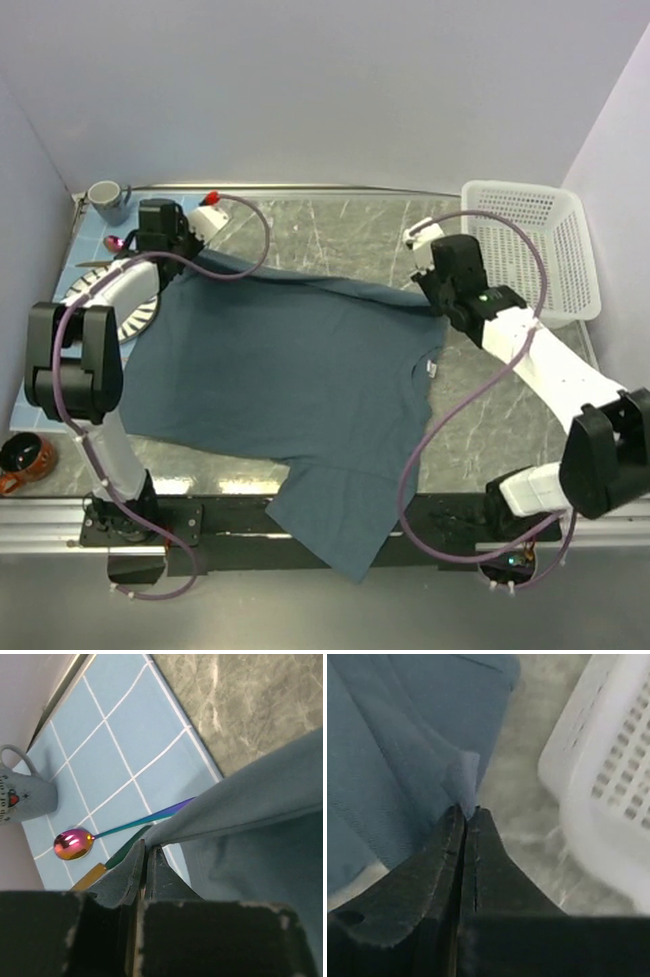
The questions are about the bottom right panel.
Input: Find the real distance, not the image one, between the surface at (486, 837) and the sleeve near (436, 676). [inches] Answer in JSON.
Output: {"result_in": 7.2}
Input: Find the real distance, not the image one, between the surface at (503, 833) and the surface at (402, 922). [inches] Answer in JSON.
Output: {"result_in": 9.9}
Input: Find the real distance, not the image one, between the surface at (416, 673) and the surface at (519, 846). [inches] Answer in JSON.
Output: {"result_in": 4.8}
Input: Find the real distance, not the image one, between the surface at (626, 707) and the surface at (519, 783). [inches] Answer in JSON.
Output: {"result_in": 4.5}
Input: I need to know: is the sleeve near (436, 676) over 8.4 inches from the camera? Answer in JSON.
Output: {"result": true}
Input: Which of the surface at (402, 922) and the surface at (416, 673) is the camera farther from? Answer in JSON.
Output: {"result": "surface at (416, 673)"}
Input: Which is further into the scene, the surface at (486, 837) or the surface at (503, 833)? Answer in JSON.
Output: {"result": "surface at (503, 833)"}
